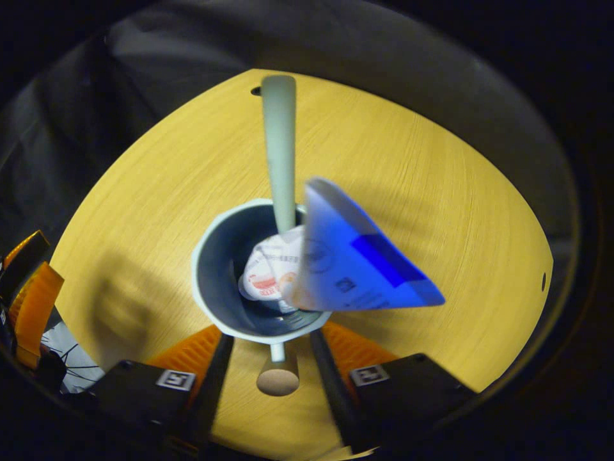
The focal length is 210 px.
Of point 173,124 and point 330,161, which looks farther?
point 173,124

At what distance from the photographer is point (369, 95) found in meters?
0.34

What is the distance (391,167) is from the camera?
0.945 ft

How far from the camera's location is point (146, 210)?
261mm

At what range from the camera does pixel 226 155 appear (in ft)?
0.98

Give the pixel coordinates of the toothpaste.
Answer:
(352, 262)

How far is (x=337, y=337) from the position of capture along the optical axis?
10.5 centimetres

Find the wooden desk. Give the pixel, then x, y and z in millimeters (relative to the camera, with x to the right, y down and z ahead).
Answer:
[129,210], at (-308, -43, 259)

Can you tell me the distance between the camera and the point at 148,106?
0.33 metres

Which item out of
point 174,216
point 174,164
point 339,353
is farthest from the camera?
point 174,164

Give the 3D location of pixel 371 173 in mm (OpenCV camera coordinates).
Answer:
(98, -95, 285)

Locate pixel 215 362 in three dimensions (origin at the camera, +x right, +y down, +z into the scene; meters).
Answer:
(-0.039, 0.071, 0.070)

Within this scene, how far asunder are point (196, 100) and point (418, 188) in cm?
54.0

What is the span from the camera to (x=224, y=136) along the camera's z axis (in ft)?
1.04

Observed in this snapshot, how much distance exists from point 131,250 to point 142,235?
3.5cm

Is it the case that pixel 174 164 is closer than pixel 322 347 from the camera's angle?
No

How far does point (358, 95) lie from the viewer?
34.7 cm

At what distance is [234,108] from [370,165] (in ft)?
1.02

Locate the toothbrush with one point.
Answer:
(278, 147)
